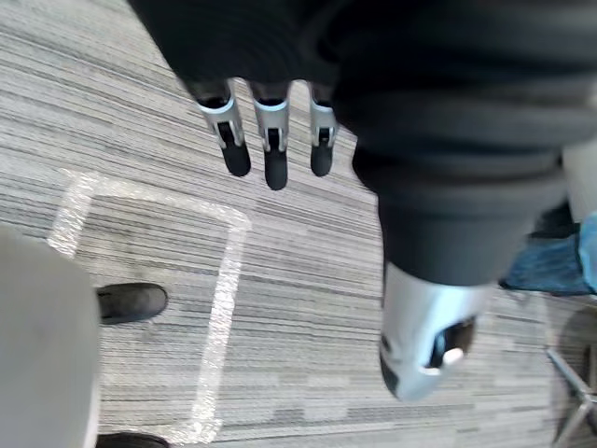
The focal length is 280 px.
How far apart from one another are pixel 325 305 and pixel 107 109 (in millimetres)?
591

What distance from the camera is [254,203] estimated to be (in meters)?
0.618

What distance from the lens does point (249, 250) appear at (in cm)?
59.9

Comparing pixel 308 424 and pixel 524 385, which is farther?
pixel 524 385

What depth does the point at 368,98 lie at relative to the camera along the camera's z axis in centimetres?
5.4

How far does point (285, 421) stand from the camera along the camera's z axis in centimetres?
58.3

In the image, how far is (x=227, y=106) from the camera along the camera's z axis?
0.407 feet

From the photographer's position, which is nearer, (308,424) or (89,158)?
(89,158)

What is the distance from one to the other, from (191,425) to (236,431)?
86 mm

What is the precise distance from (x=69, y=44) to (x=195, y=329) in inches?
22.90

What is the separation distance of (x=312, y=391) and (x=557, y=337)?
0.992 metres

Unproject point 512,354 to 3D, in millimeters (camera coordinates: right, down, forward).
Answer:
(654, 393, 905)

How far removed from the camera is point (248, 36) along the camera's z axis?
0.066 meters

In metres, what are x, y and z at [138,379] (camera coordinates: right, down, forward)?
(-0.298, 0.259, 0.492)

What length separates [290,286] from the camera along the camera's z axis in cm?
62.5

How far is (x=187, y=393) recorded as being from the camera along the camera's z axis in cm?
51.9

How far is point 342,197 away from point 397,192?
67.3 cm

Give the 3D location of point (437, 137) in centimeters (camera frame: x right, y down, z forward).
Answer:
(2.2, -1.6, 4.9)

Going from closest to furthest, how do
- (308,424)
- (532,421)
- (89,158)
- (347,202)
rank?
(89,158)
(308,424)
(347,202)
(532,421)

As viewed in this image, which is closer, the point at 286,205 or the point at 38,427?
the point at 38,427

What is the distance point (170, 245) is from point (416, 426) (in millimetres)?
736

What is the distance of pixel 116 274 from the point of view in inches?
19.59

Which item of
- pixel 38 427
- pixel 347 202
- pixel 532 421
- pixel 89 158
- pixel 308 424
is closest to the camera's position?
pixel 38 427
